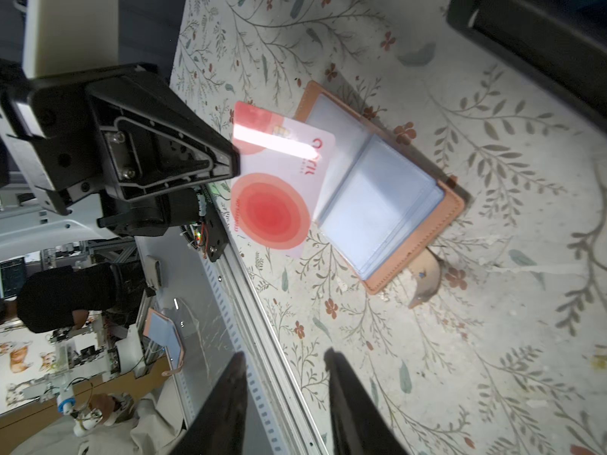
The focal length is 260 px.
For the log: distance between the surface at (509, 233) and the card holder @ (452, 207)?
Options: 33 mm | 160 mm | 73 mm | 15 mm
33 mm
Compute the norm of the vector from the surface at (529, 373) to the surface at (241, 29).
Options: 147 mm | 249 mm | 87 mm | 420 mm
420 mm
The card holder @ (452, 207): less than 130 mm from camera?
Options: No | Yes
No
